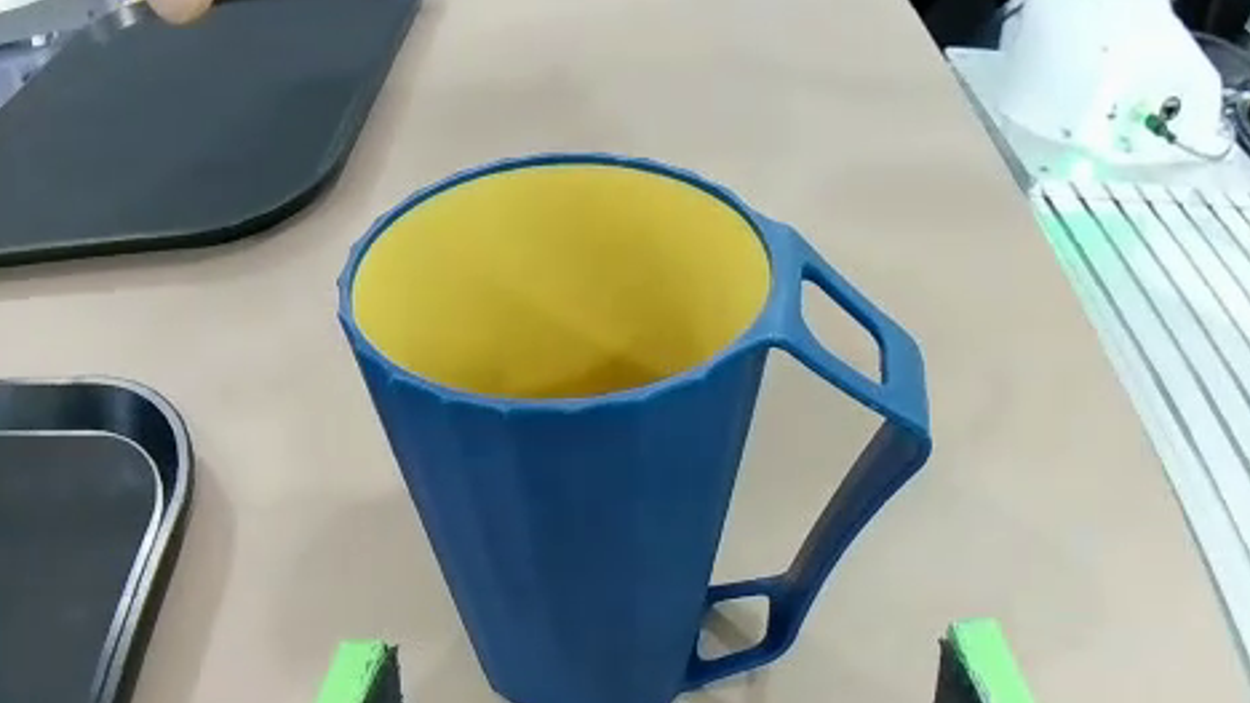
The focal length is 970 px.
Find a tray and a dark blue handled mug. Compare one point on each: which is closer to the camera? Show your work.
Tray: at (14, 511), depth ≈ 26.6 cm
Dark blue handled mug: at (567, 319), depth ≈ 21.5 cm
Comparison: 21.5 < 26.6
Closer to the camera: dark blue handled mug
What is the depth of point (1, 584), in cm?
24.5
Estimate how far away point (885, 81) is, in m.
0.498
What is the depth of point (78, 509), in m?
0.269
